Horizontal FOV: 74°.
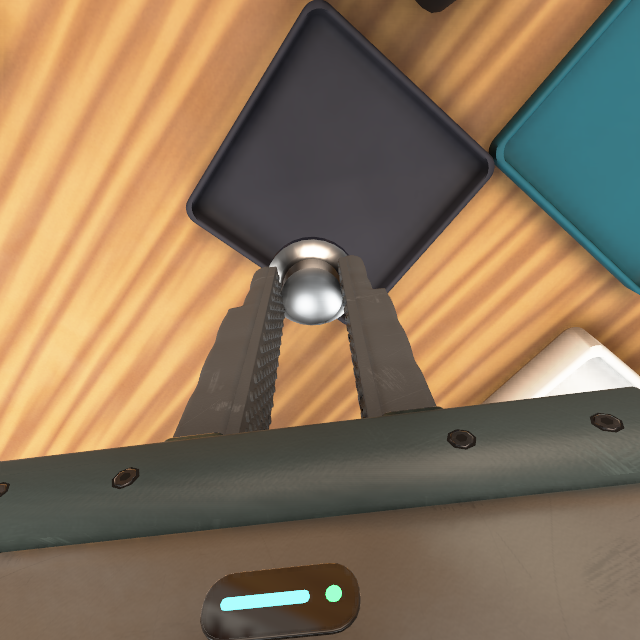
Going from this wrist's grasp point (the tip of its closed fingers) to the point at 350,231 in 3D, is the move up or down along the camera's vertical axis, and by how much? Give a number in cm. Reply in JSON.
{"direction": "up", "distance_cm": 4.2}

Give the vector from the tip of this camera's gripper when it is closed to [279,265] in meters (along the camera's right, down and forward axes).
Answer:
(-0.016, -0.010, 0.006)

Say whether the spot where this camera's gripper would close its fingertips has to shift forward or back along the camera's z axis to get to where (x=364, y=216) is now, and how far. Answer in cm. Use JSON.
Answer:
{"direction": "forward", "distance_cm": 7.1}

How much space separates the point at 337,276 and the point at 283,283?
0.027 metres

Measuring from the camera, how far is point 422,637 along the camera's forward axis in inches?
1.78

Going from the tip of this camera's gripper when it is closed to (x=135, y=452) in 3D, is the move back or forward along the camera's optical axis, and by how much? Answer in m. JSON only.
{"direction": "back", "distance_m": 0.128}

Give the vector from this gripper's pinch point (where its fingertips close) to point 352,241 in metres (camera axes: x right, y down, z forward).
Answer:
(0.027, -0.036, 0.079)

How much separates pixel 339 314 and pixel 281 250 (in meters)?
0.047

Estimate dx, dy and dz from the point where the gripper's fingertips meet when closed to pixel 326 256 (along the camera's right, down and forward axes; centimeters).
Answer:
(0.8, -1.4, 0.4)

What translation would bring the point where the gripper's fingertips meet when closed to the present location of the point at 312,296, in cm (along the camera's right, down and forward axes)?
(0.1, 0.6, -0.4)

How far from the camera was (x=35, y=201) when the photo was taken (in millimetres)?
275

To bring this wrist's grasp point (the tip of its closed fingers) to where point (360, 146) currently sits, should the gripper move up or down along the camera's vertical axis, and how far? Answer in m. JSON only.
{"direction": "up", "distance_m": 0.090}

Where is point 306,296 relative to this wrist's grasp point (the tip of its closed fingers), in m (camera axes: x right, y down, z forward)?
(-0.002, 0.006, -0.004)

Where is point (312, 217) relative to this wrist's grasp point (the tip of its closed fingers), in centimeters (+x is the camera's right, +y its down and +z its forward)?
(0.0, -5.0, 7.1)

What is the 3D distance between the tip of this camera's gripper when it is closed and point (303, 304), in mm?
11

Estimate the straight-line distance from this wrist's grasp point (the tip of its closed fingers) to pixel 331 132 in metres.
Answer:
0.109

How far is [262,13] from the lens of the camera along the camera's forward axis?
0.232m

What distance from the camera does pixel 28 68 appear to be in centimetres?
24.1

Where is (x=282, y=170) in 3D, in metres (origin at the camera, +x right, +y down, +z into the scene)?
(-0.024, -0.094, 0.265)

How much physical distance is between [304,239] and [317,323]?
0.139 ft
